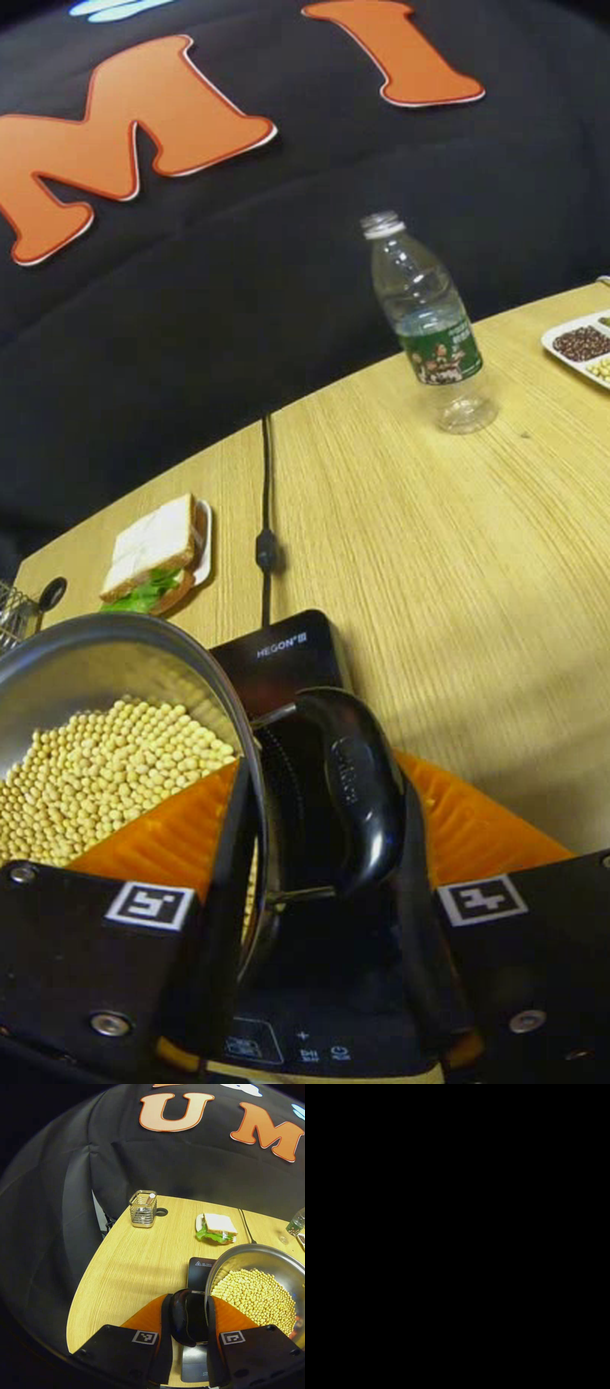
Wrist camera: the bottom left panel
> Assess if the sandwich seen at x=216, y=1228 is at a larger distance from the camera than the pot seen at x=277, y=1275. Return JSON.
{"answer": true}
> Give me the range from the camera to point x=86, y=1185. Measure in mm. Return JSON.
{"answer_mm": 628}
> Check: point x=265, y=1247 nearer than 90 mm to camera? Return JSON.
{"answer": false}
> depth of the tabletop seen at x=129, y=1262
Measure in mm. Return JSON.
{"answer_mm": 345}
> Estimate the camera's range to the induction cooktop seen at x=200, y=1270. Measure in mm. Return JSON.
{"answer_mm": 264}
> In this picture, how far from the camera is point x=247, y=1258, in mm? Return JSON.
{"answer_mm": 193}
